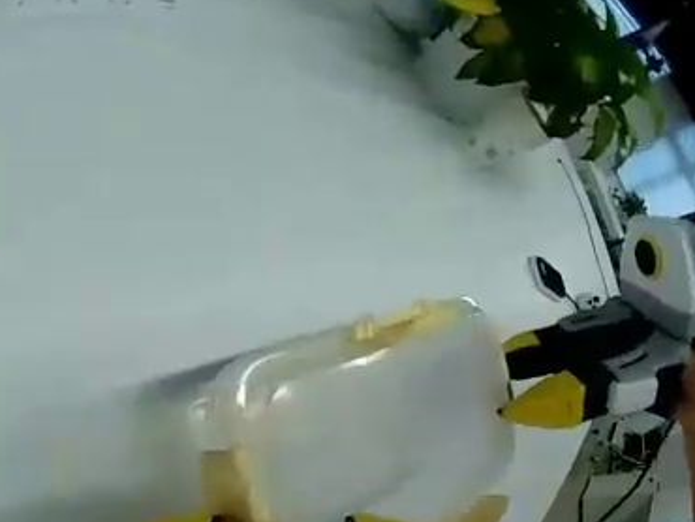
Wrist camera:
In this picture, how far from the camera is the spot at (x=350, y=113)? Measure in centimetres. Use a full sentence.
Relative to the camera, the spot at (x=350, y=113) sits at a depth of 34.8 cm.

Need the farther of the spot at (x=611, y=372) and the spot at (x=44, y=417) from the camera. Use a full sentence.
Of the spot at (x=611, y=372) and the spot at (x=44, y=417), the one sitting further away is the spot at (x=611, y=372).

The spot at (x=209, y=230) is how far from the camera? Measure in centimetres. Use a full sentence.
The spot at (x=209, y=230) is at a depth of 20.7 cm.

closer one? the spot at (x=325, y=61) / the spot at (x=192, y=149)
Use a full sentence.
Measured from the camera, the closer of the spot at (x=325, y=61) and the spot at (x=192, y=149) is the spot at (x=192, y=149).

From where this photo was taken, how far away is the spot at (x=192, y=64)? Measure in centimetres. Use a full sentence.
The depth of the spot at (x=192, y=64) is 24.6 cm.

